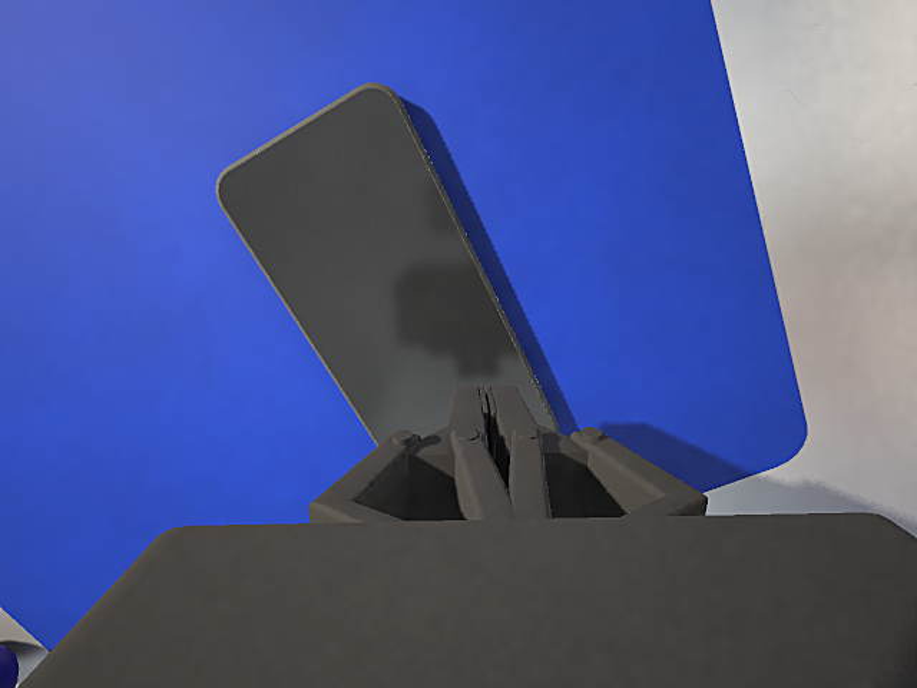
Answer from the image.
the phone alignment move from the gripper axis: Left: 1.5 inches, then up: 1.8 inches.
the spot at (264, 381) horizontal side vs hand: Left.
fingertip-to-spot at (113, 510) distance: 7.4 inches.
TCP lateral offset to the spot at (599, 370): Right: 2.0 inches.
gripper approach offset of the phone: 1.1 inches.
